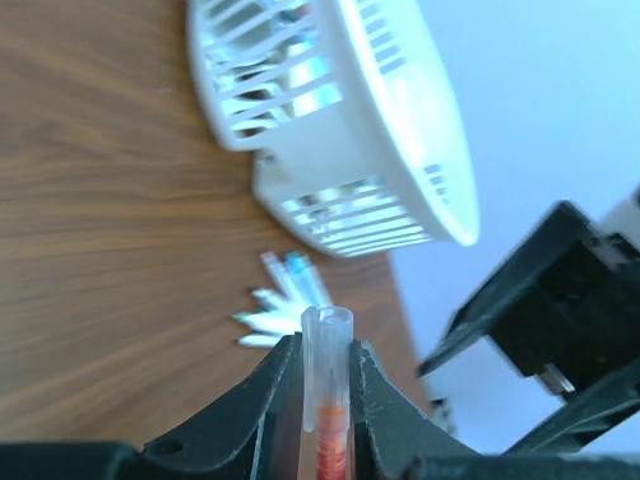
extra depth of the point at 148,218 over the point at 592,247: 3.5 in
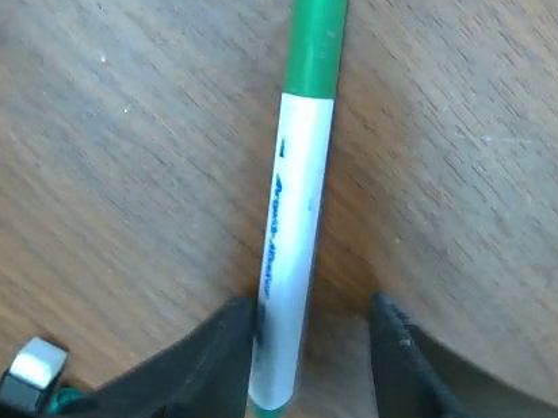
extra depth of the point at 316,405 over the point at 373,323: 1.1 in
